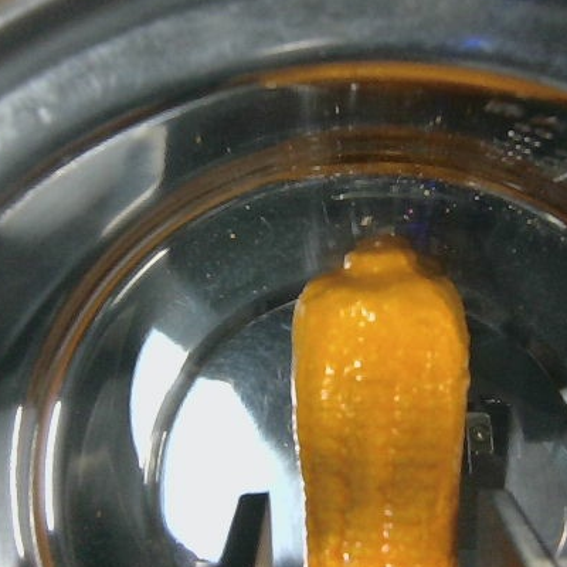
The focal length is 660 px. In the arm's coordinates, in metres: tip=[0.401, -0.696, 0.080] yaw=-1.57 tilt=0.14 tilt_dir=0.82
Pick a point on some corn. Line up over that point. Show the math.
Corn: pixel (380, 326)
Going straight down, the gripper lands at: (374, 532)
Gap right in the image ≈ 0.003 m
Gap up in the image ≈ 0.051 m
Image right, in the arm's axes = (cos(yaw), sin(yaw)) = (cos(-1.57), sin(-1.57)) = (0.001, -1.000)
Image up, in the arm's axes = (-sin(yaw), cos(yaw)) = (1.000, 0.001)
Move = gap right × image right + gap up × image up = 0.003 × (0.001, -1.000) + 0.051 × (1.000, 0.001) = (0.051, -0.003) m
Target = tip + move = (0.401, -0.696) + (0.051, -0.003) = (0.452, -0.699) m
Length of the move = √(0.051² + (-0.003)²) = 0.051 m
Lined up before moving (within 0.02 m)? 0.051 ≥ 0.02, so no
